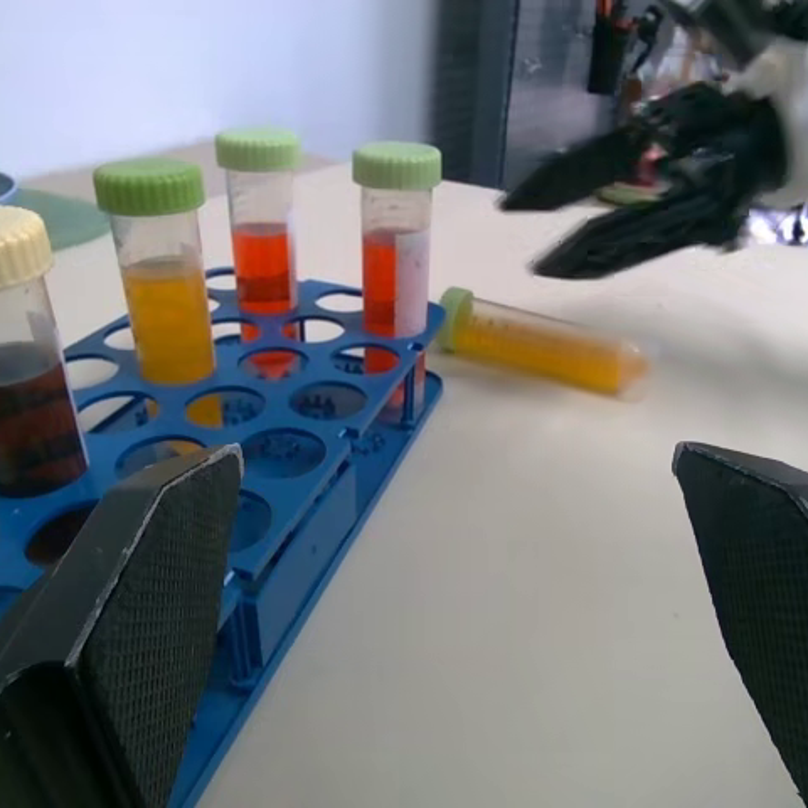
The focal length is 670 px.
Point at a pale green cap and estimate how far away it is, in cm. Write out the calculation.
Position in the image: (389, 167)
Edge pixels: (354, 165), (441, 165)
Apparent span = 441 - 354 = 87 px
Real span: about 3.3 cm
Distance from the camera = focal length * real span / apparent span = 670 * 3.3 / 87 = 25.4 cm
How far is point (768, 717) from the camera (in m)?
0.08
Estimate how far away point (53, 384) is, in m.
0.18
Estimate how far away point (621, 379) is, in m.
0.33
